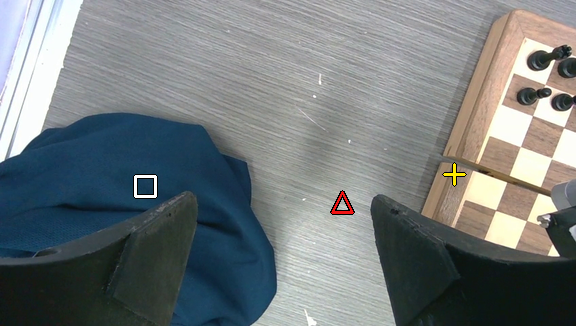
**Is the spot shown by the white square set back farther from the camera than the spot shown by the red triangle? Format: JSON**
{"answer": false}

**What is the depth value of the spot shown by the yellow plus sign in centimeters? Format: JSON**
{"answer_cm": 26.4}

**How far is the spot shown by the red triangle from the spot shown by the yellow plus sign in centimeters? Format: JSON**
{"answer_cm": 10.4}

